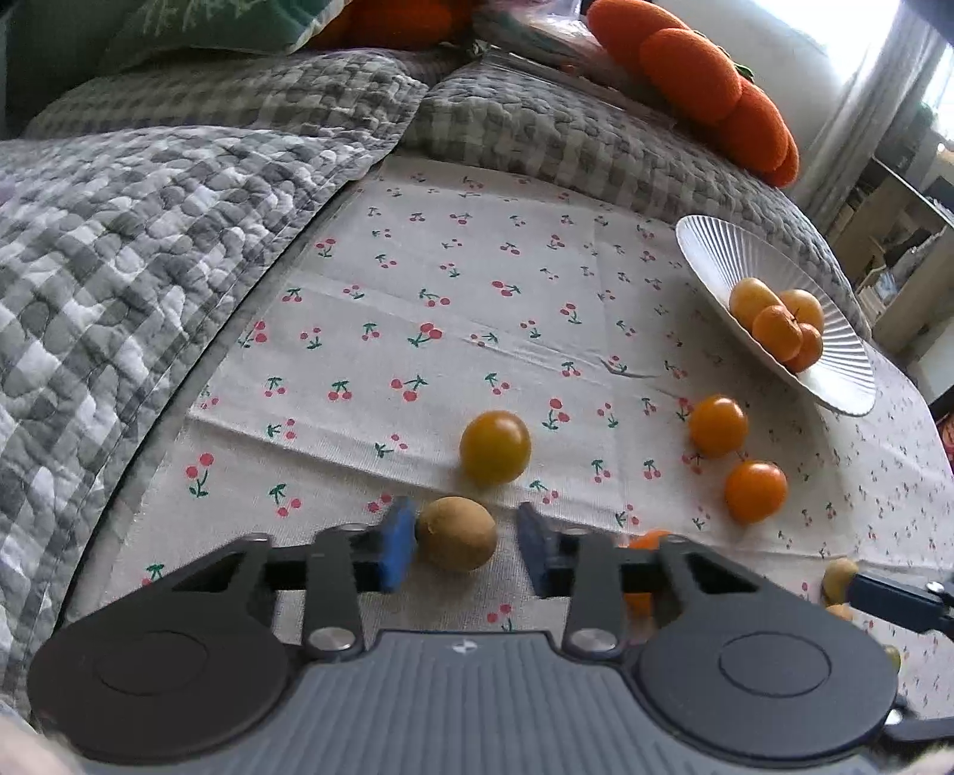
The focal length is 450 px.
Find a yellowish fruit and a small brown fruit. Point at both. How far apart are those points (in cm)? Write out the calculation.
Yellowish fruit: at (494, 448), depth ≈ 16.9 cm
Small brown fruit: at (455, 533), depth ≈ 14.8 cm
Difference across the image ≈ 3.1 cm
Depth difference = 16.9 - 14.8 = 2.1 cm
Straight-line distance = √(difference across the image² + depth difference²) = √(3.1² + 2.1²) = 3.7 cm
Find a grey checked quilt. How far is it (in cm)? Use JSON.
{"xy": [149, 251], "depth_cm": 15.6}
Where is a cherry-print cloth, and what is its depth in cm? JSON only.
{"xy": [477, 310], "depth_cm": 24.4}
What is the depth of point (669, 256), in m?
0.337
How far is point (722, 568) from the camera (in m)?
0.076
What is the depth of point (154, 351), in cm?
15.1
